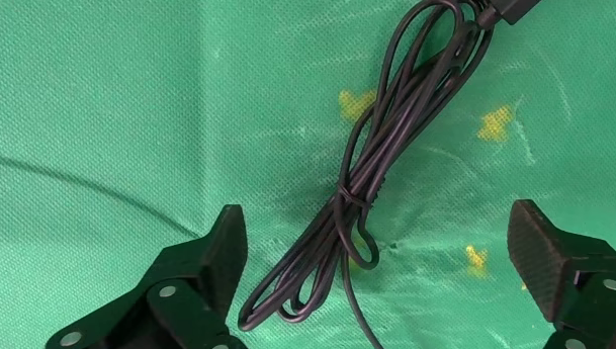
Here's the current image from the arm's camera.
the spot at (82,94) depth from viewpoint - 161 mm
lens-to-spot at (428,253) distance - 174 mm
the spot at (391,222)/the spot at (165,301) farther from lens - the spot at (391,222)
the spot at (60,158) camera distance - 166 mm
